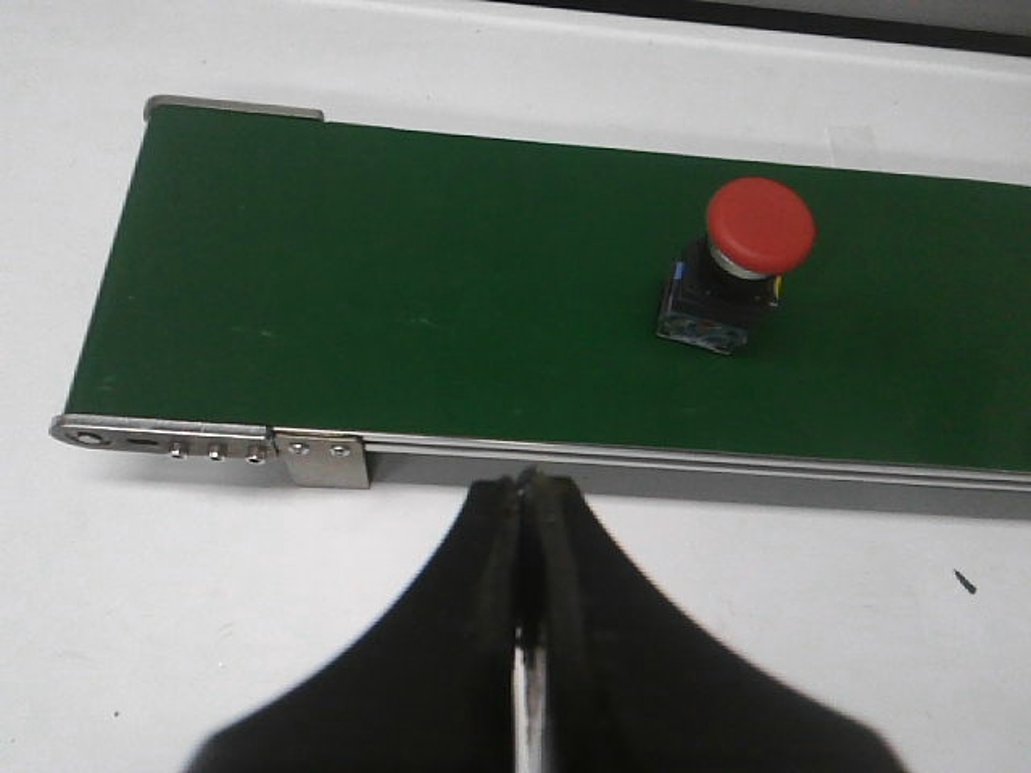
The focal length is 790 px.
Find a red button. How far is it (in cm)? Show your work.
Position in the image: (761, 221)
Opposite edges: (711, 200), (810, 250)
Apparent span = sqrt((810 - 711)^2 + (250 - 200)^2) = 111 px
Actual span ≈ 3.8 cm
Distance from the camera = focal length * actual span / apparent span = 790 * 3.8 / 111 = 27.0 cm
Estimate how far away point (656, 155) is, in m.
0.376
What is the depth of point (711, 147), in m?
0.473
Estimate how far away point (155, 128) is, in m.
0.352
